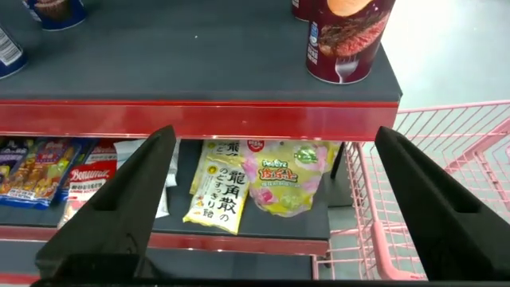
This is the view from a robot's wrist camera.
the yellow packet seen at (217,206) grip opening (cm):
11.6
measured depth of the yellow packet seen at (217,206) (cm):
60.4
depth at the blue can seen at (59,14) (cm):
35.0
